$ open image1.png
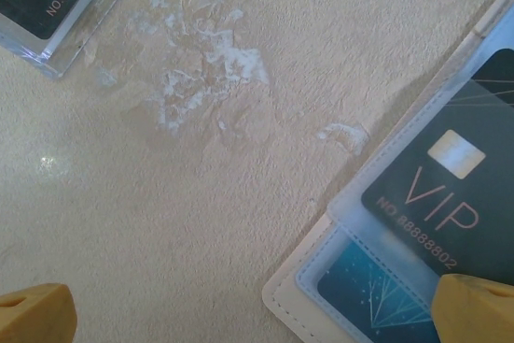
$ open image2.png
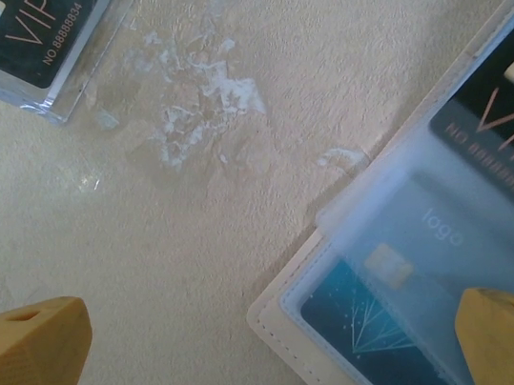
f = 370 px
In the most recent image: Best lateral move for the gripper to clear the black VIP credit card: right.
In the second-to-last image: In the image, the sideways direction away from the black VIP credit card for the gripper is left.
